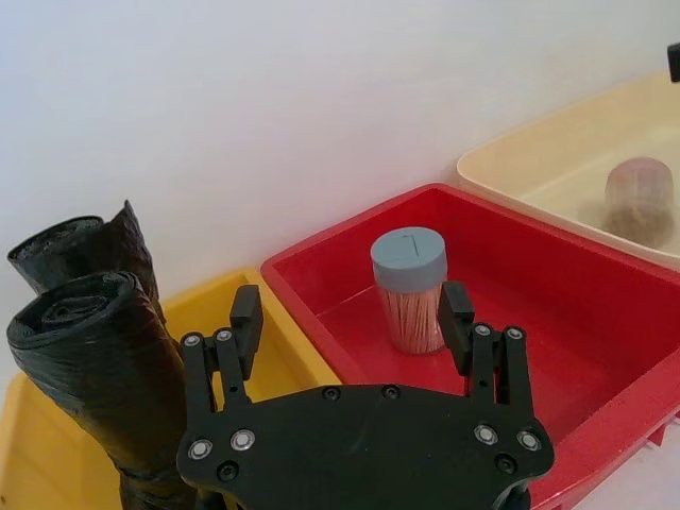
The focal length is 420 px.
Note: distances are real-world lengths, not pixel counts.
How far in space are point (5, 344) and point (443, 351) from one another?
307 millimetres

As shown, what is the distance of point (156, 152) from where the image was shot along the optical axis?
0.292 m

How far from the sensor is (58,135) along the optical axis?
26.2 cm

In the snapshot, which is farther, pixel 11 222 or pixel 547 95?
pixel 547 95

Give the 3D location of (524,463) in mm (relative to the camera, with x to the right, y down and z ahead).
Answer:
(42, 50, 97)

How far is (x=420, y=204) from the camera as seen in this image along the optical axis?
1.219 ft

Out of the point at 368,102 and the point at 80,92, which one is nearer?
the point at 80,92

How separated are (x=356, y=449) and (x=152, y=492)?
0.129m

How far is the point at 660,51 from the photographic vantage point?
50.1 cm

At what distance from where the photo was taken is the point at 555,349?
0.282m

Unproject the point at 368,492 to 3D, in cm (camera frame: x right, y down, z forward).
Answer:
(0.6, 5.4, 9.1)

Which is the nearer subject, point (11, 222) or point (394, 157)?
point (11, 222)

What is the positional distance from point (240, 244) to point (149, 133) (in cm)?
10.7

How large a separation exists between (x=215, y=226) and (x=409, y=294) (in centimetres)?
16.1

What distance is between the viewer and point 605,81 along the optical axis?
478mm

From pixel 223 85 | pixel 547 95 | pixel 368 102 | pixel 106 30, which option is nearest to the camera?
pixel 106 30

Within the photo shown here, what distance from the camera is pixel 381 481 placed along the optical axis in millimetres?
94

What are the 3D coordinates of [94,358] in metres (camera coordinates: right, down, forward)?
(-0.084, 0.037, 0.141)

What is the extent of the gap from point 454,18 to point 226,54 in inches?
8.03

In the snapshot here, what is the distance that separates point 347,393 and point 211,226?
9.55 inches

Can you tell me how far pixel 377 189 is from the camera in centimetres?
39.2

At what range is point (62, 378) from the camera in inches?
5.56

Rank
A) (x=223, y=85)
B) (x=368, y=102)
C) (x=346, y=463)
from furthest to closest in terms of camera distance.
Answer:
(x=368, y=102)
(x=223, y=85)
(x=346, y=463)
